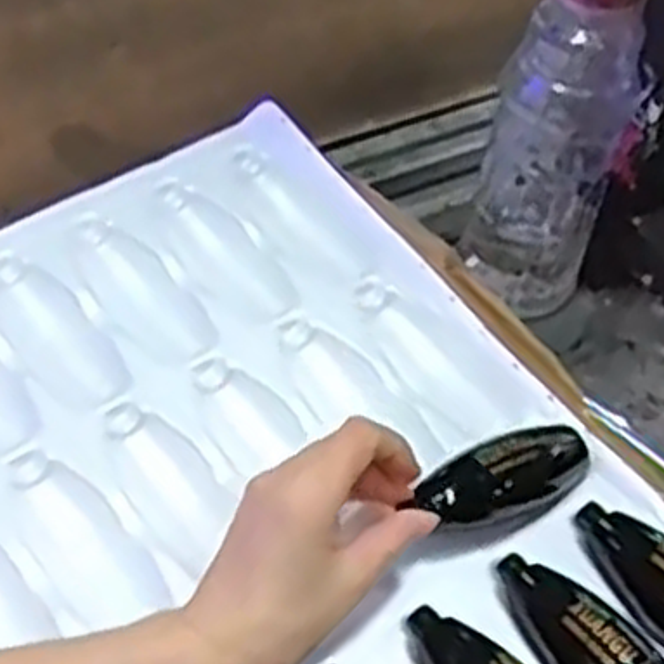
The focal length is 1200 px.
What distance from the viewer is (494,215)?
2.088 ft

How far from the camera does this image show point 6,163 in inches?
31.80

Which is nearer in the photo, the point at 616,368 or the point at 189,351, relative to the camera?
the point at 189,351

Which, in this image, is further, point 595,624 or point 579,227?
point 579,227

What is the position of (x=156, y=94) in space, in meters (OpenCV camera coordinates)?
(-0.124, -0.165, 0.860)

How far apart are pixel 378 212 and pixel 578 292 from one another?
0.407 ft

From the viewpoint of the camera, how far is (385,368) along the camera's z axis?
24.11 inches

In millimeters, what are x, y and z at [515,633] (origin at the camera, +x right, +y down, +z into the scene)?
(80, 131, 512)

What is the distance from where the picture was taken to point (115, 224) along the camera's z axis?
0.656 meters

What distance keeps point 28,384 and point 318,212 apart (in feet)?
0.623

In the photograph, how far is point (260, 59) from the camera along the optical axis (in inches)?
35.33

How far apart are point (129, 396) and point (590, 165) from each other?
25.7 cm

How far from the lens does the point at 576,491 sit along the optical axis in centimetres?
56.4

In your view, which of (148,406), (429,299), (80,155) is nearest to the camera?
(148,406)

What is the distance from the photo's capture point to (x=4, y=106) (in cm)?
82.8

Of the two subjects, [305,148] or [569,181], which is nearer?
[569,181]

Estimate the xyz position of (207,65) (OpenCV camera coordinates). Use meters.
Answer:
(-0.091, -0.190, 0.885)

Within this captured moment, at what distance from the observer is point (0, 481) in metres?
0.546

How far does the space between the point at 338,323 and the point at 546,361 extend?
11.6cm

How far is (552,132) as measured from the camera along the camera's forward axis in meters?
0.605

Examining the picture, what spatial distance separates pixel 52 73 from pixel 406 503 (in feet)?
1.557

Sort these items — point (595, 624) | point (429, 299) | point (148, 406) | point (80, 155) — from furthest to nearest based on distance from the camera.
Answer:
point (80, 155)
point (429, 299)
point (148, 406)
point (595, 624)

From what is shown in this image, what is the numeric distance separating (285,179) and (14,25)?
309mm
